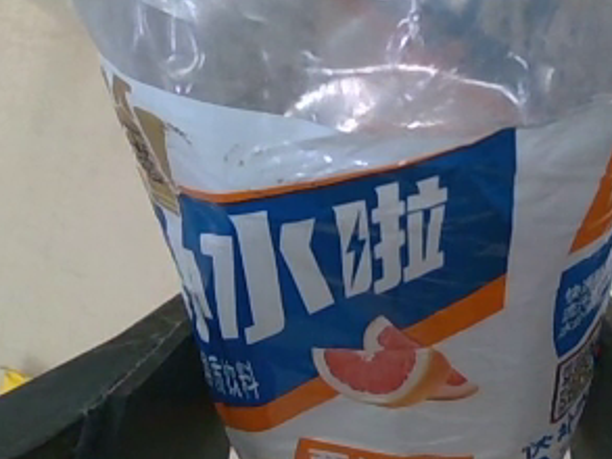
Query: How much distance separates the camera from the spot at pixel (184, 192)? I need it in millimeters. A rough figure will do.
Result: 89 millimetres.
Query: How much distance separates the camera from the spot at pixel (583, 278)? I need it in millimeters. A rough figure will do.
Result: 91 millimetres.
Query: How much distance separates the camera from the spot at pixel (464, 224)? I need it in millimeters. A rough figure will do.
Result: 81 millimetres.
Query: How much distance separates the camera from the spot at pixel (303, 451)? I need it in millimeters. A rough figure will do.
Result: 111 millimetres.
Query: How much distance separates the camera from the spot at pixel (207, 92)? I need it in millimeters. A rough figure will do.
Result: 80 millimetres.
